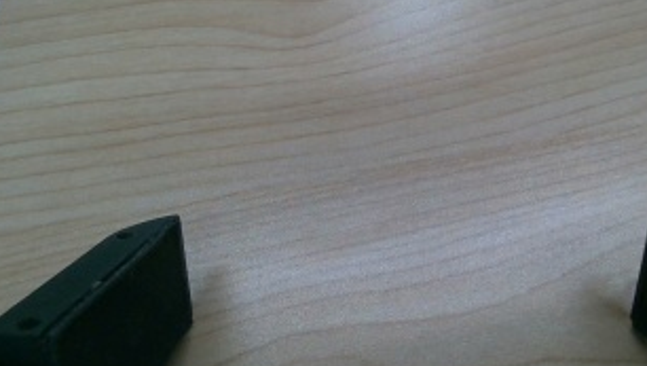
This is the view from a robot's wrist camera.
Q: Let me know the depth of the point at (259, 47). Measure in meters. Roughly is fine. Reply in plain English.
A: The point at (259, 47) has a depth from the camera of 0.14 meters.
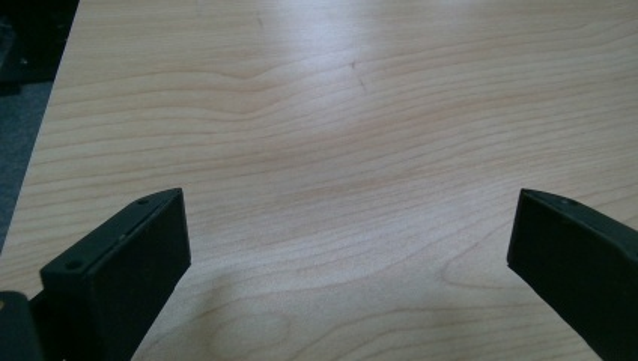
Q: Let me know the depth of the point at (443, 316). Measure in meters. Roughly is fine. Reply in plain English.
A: The point at (443, 316) has a depth from the camera of 0.11 meters.
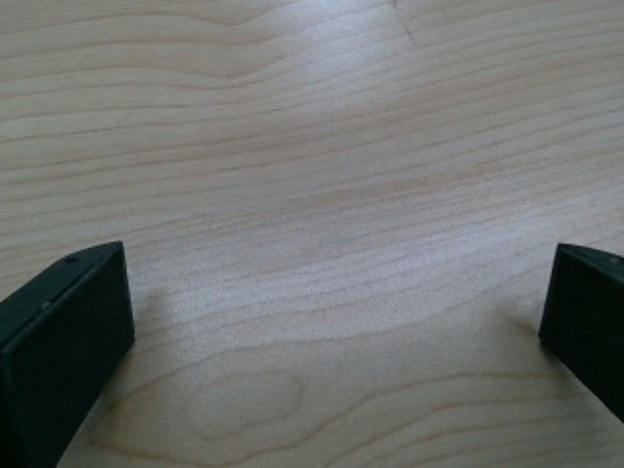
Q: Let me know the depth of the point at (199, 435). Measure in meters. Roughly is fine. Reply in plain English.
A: The point at (199, 435) has a depth from the camera of 0.09 meters.
